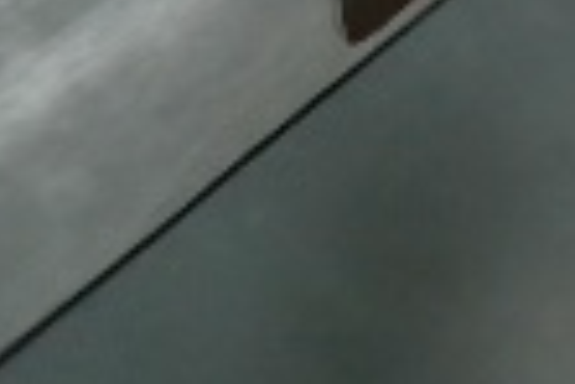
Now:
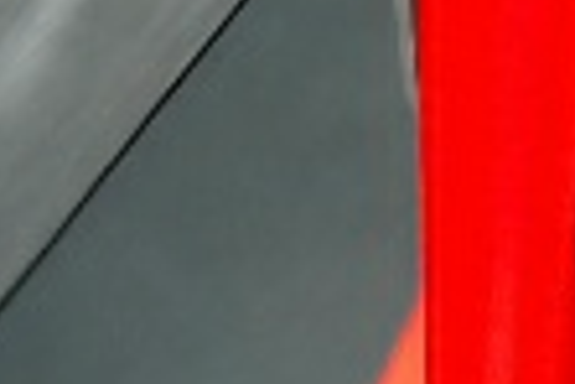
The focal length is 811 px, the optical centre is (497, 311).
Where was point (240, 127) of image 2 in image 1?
[432, 129]
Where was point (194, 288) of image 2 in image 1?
[372, 294]
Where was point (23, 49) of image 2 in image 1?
out of view
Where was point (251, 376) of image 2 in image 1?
out of view
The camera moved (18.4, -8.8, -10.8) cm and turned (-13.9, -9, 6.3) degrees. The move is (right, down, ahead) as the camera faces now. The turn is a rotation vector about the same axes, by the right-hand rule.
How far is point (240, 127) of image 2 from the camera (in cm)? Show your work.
Match in image 1: (432, 129)
Lens distortion: small, but non-square pixels can throw off triangulation
Estimated depth ≈ 52.0 cm
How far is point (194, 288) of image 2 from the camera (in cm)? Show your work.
Match in image 1: (372, 294)
Lens distortion: small
With the camera's turn undone = (372, 294) rotated by (13.9, 9, -6.3) degrees = (487, 101)
Shift in x = 487 - 194 = 293 px
Pixels from centre = 487 - 497 = -10 px
Depth = (focal length * move right - pixels from centre * move ahead) / shift = (811 * 18.4 - (-10) * (-10.8)) / 293 = (14922.4 - 108) / 293 = 14814.4 / 293 = 50.6 cm
